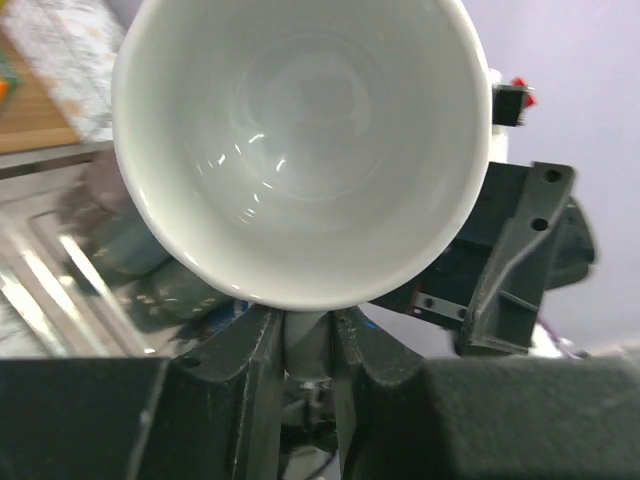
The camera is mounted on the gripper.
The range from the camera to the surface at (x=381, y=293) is 10.3cm.
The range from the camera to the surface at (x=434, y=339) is 77.3cm.
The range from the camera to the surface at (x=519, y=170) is 21.9cm.
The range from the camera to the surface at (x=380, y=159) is 13.1cm.
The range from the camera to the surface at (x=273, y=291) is 10.7cm.
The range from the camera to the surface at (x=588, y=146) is 58.2cm.
